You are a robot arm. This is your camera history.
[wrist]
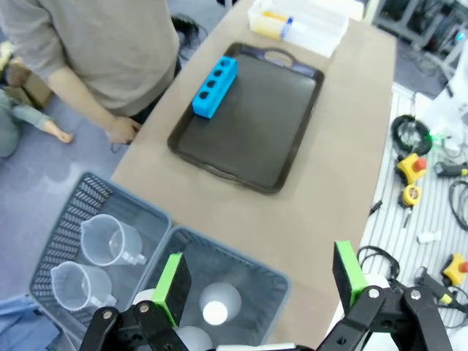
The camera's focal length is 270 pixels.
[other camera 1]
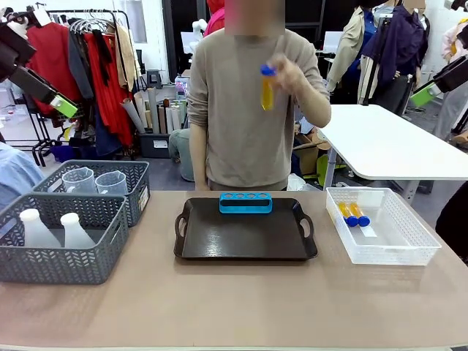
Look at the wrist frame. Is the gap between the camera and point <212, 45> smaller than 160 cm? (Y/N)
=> Y
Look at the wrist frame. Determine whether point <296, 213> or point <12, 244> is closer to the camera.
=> Point <296, 213> is closer.
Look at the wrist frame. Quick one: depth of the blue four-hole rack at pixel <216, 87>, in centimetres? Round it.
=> 61 cm or so.
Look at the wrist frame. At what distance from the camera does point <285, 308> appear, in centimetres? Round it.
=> I'd estimate 51 cm.
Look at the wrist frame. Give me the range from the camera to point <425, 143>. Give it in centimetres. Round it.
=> 75 cm or so.
